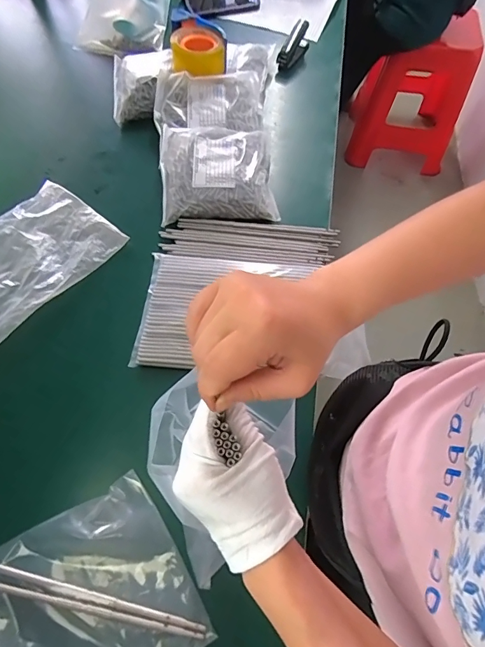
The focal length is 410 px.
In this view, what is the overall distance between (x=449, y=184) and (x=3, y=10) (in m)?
1.491

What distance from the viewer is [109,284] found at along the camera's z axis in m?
0.605

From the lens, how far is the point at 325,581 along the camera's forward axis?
27.5 centimetres

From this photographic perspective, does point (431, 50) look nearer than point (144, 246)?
No

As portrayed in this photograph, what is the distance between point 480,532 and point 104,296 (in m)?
0.526

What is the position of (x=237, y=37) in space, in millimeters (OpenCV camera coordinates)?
(-12, -609, 863)

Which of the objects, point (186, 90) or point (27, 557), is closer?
point (27, 557)

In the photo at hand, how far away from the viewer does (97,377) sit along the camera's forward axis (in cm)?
55.5

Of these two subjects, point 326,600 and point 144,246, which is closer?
point 326,600

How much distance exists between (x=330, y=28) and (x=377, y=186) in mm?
779

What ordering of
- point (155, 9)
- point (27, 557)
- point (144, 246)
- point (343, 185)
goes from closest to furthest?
point (27, 557)
point (144, 246)
point (155, 9)
point (343, 185)

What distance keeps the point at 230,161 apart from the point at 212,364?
0.522 meters

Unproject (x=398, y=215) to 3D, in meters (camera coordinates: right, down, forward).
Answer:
(0.625, -0.432, 1.622)

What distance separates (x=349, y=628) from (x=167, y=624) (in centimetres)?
25.8

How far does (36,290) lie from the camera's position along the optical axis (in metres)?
0.594

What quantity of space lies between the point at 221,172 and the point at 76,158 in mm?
281

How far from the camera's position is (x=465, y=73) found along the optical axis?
1.381 meters

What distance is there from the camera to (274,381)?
248 millimetres

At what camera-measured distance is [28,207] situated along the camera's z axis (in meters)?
0.655

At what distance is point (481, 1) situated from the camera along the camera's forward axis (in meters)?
1.319

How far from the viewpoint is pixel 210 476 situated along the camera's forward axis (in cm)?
26.3

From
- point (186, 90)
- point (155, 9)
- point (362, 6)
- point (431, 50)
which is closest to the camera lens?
point (186, 90)

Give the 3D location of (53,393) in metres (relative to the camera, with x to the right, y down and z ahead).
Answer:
(-0.250, 0.092, 0.535)
